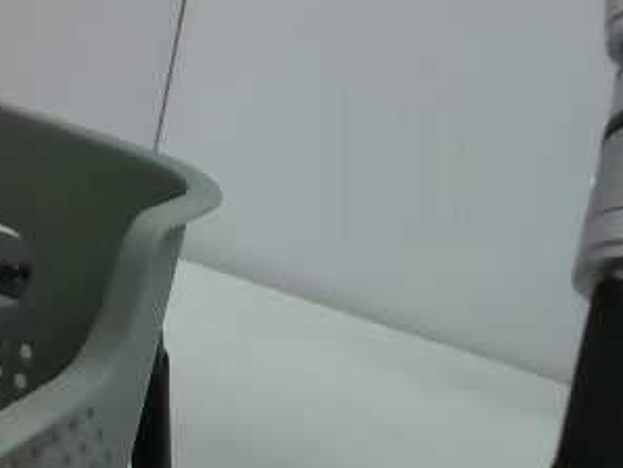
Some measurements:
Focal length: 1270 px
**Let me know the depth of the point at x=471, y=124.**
0.887 m.

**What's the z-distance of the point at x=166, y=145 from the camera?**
0.958 m.

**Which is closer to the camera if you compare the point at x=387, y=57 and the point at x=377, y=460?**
The point at x=377, y=460.

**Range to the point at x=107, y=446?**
0.345 m.

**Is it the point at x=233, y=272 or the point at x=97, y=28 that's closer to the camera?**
The point at x=97, y=28.

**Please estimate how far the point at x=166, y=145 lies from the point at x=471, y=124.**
0.230 m.

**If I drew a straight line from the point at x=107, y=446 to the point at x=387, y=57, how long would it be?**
0.589 m.

